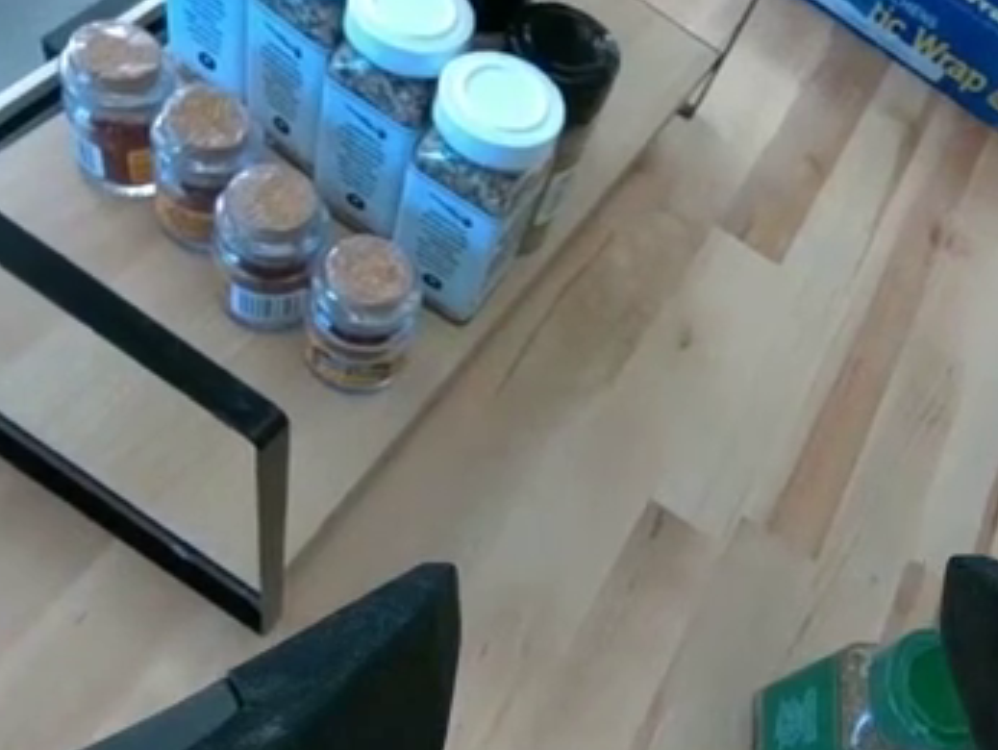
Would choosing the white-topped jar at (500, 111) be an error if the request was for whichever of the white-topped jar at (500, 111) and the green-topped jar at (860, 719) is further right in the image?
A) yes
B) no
A) yes
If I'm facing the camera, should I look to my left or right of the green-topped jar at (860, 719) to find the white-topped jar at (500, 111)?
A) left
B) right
B) right
